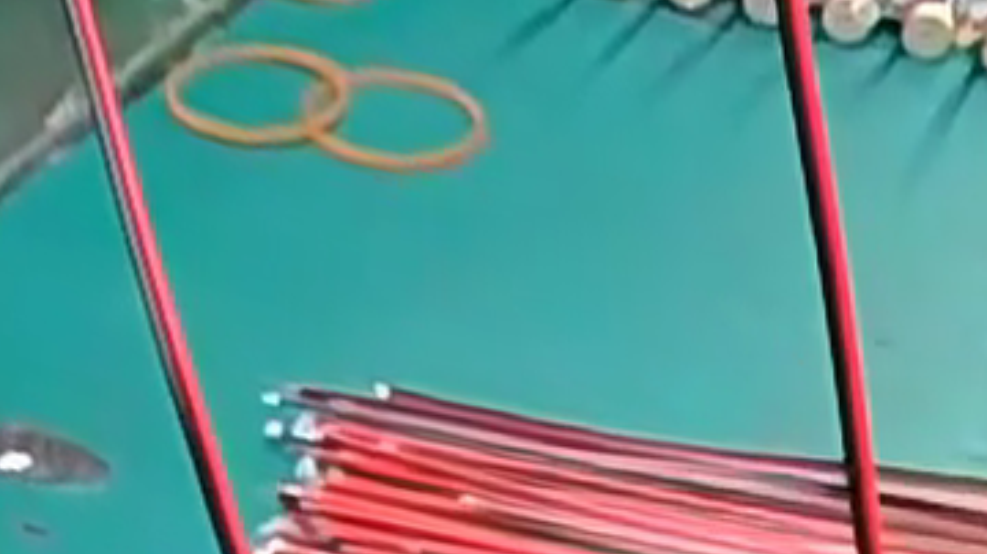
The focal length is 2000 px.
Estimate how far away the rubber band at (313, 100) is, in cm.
35.3
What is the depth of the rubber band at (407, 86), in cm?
35.1
